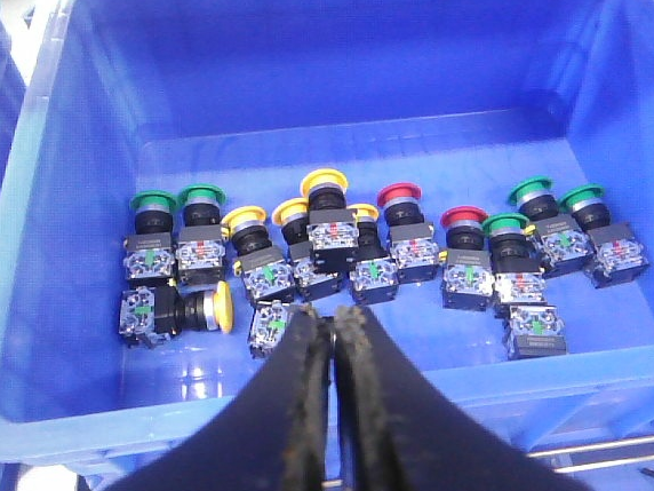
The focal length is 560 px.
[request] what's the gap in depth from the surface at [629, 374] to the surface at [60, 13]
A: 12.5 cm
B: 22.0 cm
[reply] A
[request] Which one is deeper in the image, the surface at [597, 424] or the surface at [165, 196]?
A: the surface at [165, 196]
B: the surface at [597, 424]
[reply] A
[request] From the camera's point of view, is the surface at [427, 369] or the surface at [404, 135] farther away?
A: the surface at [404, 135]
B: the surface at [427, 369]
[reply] A
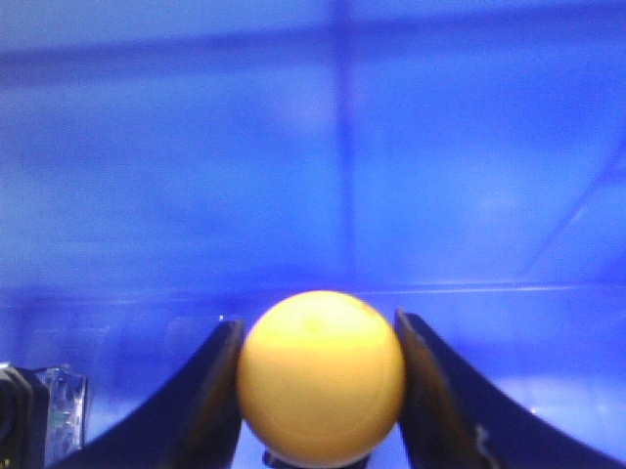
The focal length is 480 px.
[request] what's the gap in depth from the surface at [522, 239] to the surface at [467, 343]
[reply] 3.3 cm.
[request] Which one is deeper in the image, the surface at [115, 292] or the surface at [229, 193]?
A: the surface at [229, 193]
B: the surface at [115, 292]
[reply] B
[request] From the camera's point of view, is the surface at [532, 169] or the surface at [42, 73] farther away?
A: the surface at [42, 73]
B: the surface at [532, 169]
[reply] B
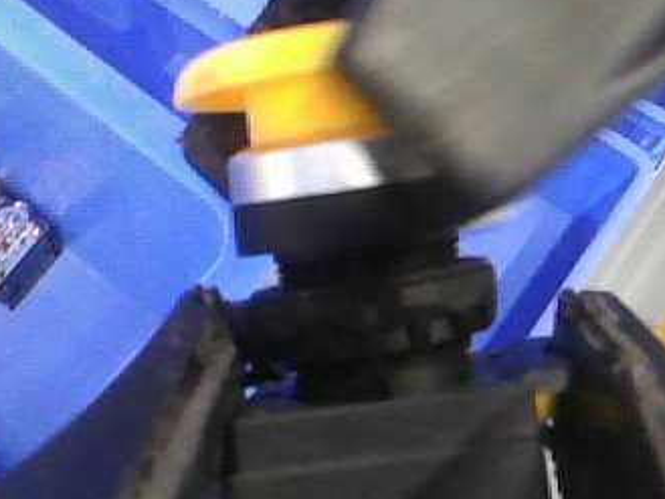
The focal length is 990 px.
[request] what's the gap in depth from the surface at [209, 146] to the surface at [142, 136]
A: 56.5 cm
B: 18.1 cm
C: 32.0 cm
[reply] B
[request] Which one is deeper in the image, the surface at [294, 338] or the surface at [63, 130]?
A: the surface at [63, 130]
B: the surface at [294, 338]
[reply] A
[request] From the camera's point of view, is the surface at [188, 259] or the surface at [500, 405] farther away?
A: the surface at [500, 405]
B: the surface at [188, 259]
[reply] B
